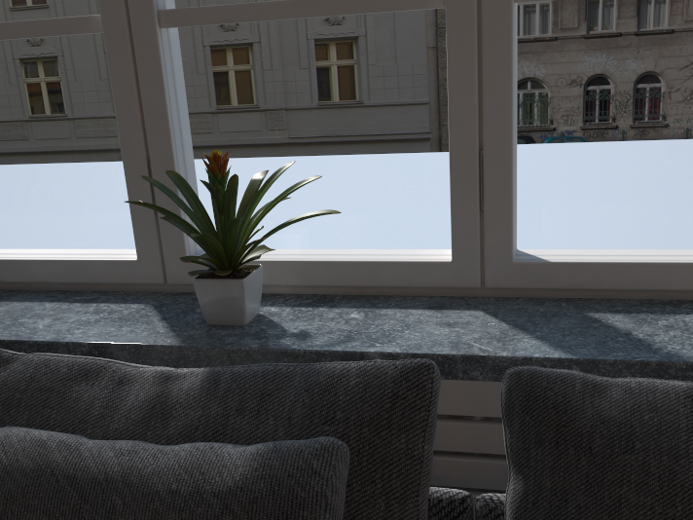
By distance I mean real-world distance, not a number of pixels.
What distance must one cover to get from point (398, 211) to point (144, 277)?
47.7 metres

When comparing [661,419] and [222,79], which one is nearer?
[661,419]

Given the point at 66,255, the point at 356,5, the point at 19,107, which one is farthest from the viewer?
the point at 19,107

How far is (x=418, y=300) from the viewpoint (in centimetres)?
172

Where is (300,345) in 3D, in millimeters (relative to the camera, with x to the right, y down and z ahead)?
(-82, 150, 1511)

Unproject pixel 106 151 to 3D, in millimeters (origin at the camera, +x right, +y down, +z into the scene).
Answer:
(-16606, -7456, 60411)

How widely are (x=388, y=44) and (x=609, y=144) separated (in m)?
15.2

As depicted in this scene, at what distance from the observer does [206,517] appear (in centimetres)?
108

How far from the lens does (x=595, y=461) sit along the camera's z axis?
1.07 metres

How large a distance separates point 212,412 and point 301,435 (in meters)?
0.15

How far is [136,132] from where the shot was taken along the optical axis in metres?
1.80

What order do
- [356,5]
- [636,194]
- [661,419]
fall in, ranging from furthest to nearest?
[636,194] > [356,5] > [661,419]

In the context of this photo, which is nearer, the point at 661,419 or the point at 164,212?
the point at 661,419

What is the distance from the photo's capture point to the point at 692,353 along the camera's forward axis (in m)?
1.36

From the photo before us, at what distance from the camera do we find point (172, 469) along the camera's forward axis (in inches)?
44.4

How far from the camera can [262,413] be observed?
1.22 meters

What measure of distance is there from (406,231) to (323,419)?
4664cm

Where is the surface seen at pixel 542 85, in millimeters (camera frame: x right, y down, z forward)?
(12127, -10739, 54357)

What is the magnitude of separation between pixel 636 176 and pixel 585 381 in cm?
4916

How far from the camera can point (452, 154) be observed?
165 cm

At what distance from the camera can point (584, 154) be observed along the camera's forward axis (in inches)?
2040

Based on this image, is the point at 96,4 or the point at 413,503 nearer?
the point at 413,503

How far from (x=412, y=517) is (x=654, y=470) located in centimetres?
33
